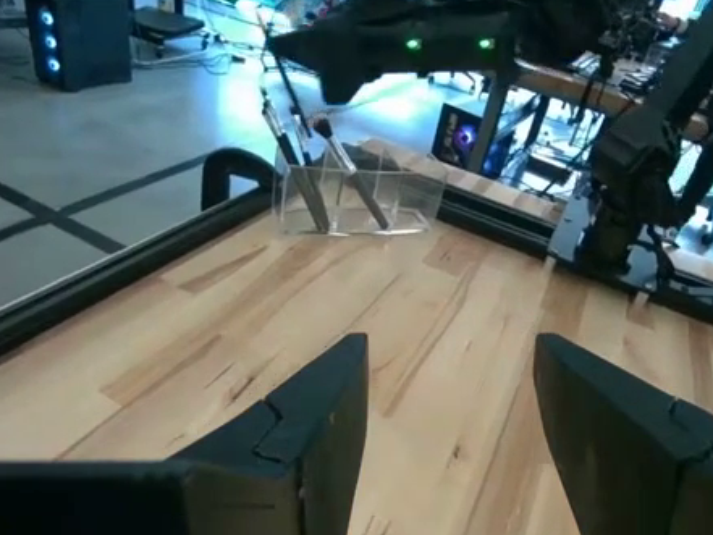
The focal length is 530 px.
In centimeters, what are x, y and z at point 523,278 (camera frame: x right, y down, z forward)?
(18.3, 1.2, 56.1)

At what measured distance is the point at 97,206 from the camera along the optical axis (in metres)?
2.149

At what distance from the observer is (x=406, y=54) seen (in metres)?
0.424

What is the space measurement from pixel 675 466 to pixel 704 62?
1.784 feet

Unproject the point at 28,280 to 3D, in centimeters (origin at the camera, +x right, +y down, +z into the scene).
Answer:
(-102.0, 4.1, 173.1)

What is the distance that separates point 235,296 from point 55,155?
2.373m

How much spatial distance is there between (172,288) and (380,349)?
18.6cm

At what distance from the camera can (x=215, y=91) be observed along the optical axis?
137.71 inches

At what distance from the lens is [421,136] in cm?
328.6

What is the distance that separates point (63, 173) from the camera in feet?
7.596

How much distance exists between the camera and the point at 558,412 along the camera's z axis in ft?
0.294

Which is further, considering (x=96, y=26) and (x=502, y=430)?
(x=96, y=26)

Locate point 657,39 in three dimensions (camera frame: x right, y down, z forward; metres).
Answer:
(1.216, -0.925, 1.998)

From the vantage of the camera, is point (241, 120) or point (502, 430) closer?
point (502, 430)

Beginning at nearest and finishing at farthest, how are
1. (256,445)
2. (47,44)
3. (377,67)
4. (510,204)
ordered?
(256,445) < (377,67) < (510,204) < (47,44)

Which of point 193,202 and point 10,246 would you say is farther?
point 193,202

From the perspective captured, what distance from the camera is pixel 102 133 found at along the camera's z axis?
8.885 feet

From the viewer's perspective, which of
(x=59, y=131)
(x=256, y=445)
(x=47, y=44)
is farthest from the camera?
(x=47, y=44)

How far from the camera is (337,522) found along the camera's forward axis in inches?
3.14

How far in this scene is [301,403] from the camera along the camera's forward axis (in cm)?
7.5

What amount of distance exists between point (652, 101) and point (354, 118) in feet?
9.794

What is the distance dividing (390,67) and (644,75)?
1.645 meters

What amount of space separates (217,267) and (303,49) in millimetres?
208
